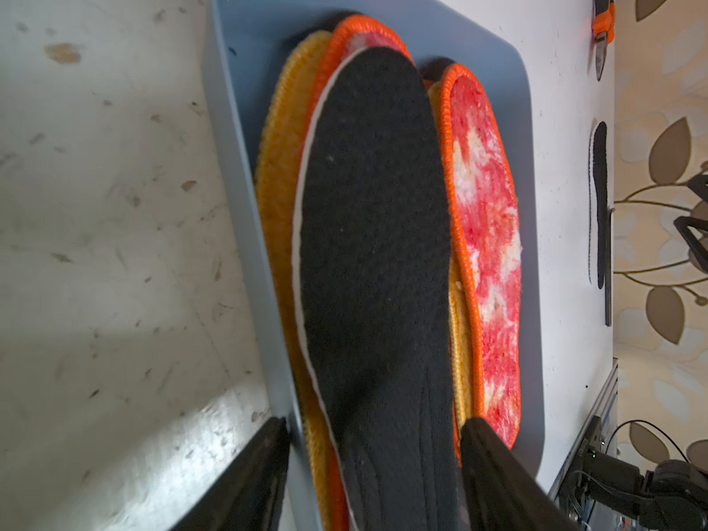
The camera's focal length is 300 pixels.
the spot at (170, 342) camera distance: 10.2 cm
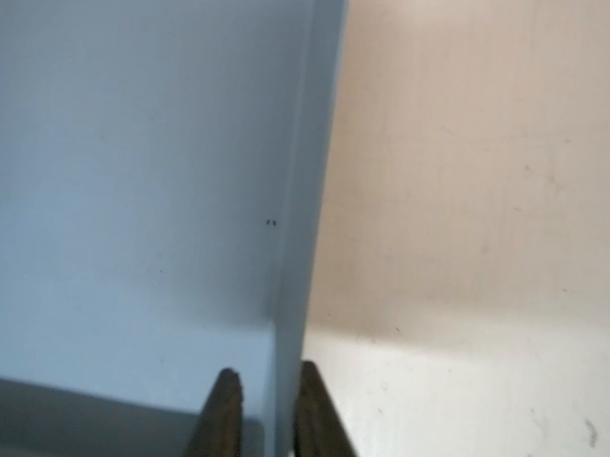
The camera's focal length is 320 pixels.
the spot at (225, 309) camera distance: 11.6 cm
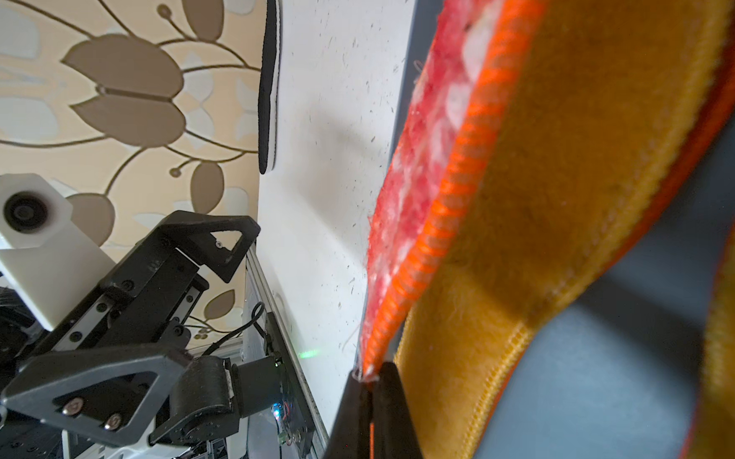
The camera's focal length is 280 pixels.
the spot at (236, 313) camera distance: 76.2 cm
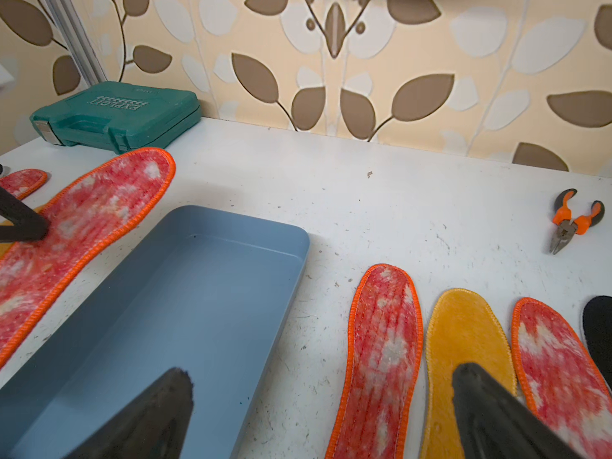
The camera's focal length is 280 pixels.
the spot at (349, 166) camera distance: 51.8 cm
